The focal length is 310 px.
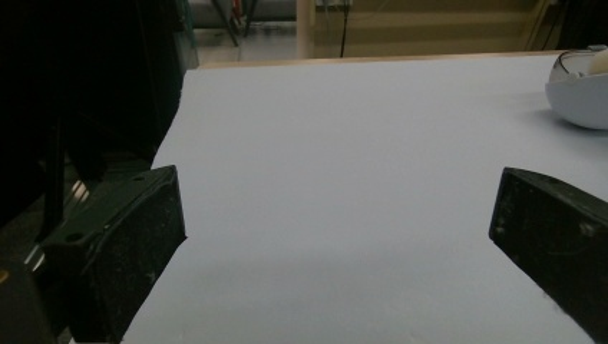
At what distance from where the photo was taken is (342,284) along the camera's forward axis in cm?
15.9

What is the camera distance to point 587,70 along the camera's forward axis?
26.5cm

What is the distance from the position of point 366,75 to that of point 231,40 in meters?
1.57

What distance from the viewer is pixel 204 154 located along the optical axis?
10.05 inches

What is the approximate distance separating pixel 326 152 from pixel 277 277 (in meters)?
0.12

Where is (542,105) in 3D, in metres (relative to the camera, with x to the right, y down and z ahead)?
(0.249, -0.070, 0.322)

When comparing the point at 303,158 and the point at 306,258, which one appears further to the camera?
the point at 303,158

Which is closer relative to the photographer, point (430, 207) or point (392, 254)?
point (392, 254)

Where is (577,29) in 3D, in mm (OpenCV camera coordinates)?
(1283, -672, 1456)

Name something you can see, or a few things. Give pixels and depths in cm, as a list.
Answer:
- dish (581, 98): 25.2 cm

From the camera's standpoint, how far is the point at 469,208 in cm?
20.2

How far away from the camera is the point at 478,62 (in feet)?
1.44

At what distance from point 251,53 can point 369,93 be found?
1.40m

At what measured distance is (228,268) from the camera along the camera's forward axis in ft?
0.55

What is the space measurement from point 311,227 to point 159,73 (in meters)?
1.09

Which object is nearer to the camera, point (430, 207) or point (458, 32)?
point (430, 207)

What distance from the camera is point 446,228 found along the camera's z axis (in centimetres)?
18.8

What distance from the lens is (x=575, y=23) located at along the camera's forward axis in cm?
144.7
